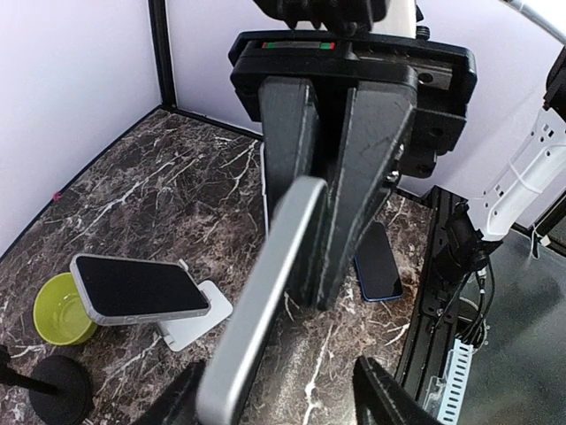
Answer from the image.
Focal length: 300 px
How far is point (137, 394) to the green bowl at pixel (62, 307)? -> 181 mm
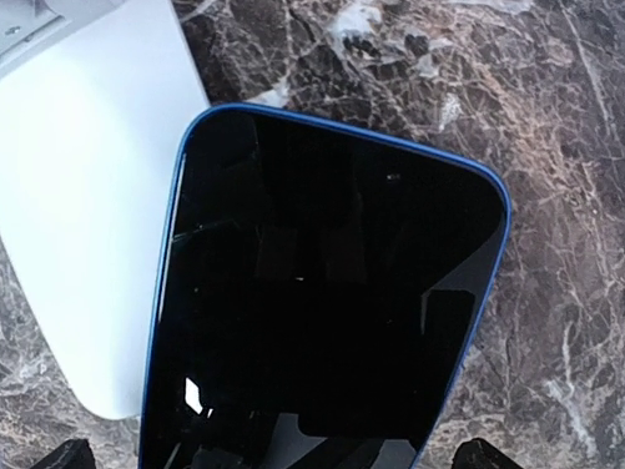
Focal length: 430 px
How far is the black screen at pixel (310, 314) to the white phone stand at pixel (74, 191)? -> 63 mm
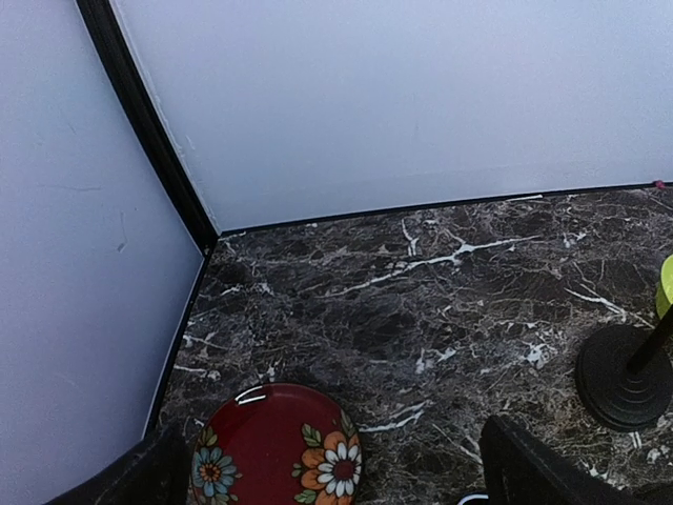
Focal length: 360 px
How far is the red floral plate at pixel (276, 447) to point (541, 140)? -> 503 mm
